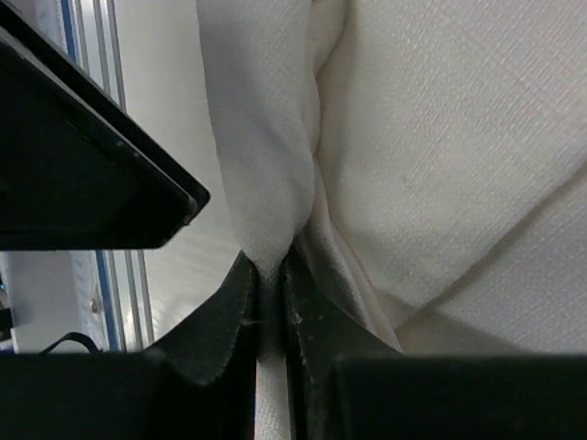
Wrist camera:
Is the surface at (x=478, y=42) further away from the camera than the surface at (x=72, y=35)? Nope.
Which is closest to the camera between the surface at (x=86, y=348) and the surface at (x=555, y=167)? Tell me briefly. The surface at (x=555, y=167), I think.
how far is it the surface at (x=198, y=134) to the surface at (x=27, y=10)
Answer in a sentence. It's about 25.7 cm.
